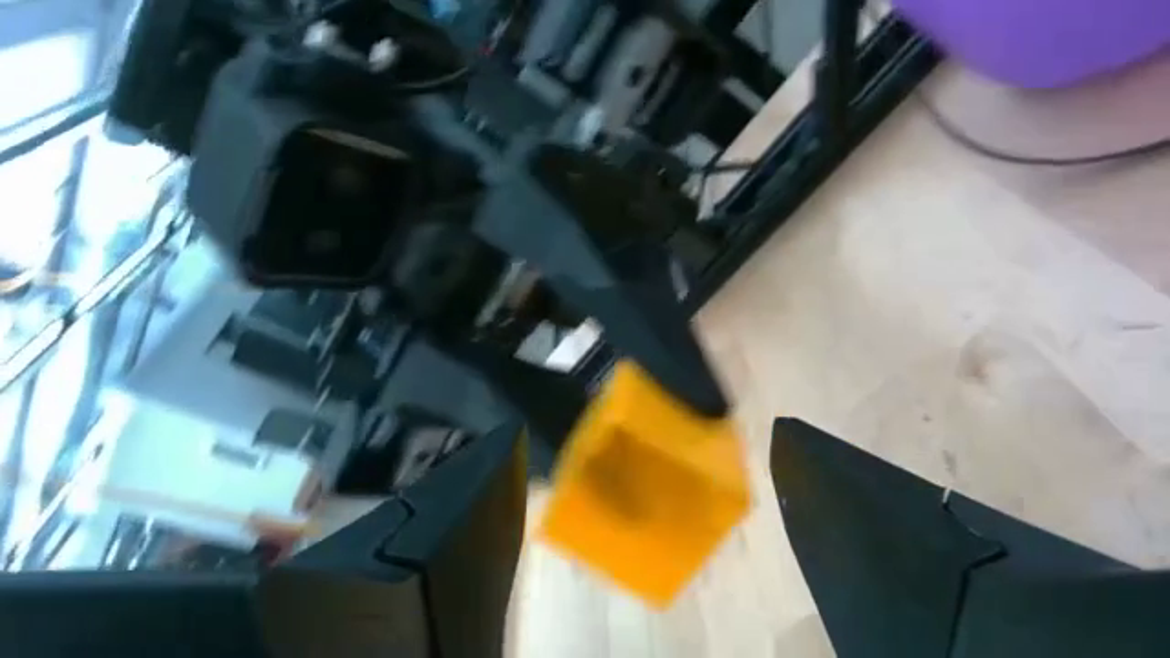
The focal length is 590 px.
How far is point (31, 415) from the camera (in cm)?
430.6
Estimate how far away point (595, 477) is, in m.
0.117
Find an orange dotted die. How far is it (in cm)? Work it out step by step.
Pixel: (651, 496)
Opposite edges: (602, 571), (694, 413)
Apparent span = sqrt((694 - 602)^2 + (571 - 413)^2) = 183 px
Real span ≈ 3.8 cm
Distance = focal length * real span / apparent span = 590 * 3.8 / 183 = 12.3 cm
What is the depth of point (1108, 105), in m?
0.292
